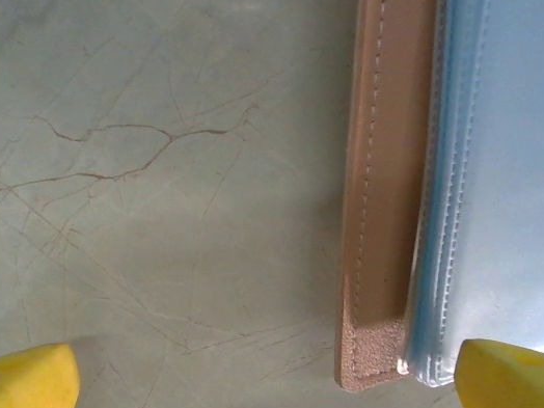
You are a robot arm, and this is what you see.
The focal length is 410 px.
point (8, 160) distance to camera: 3in
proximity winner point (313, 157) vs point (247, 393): Point (313, 157)
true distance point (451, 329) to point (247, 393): 2in
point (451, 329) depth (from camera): 4in
